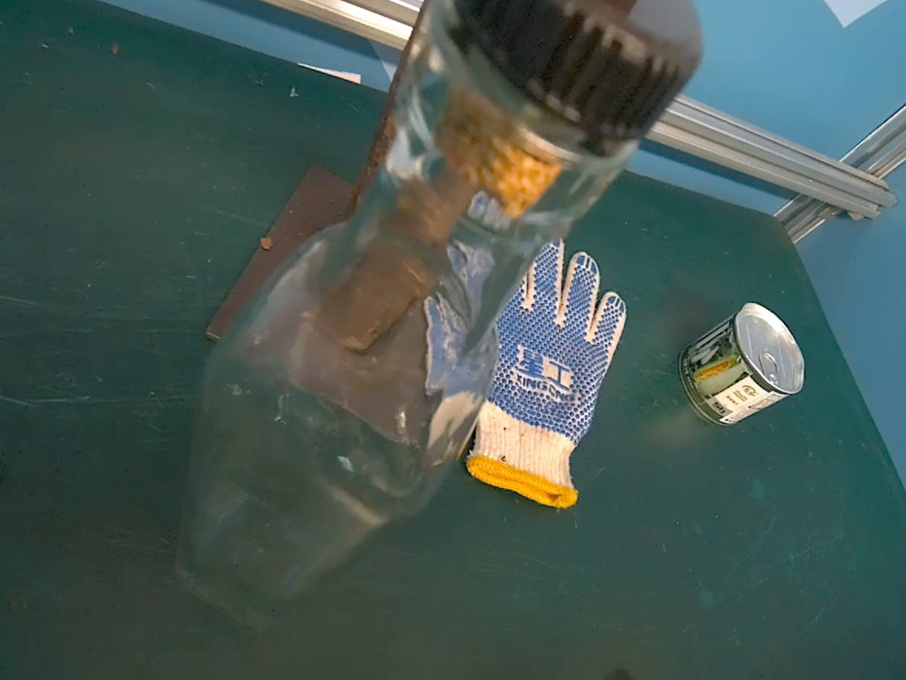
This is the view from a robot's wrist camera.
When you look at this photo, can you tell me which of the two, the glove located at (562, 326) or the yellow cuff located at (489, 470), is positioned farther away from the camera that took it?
The glove.
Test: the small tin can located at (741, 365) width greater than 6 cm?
Yes.
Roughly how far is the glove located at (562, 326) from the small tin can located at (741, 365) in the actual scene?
Approximately 13.7 cm.
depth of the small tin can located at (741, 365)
Approximately 41.7 cm.
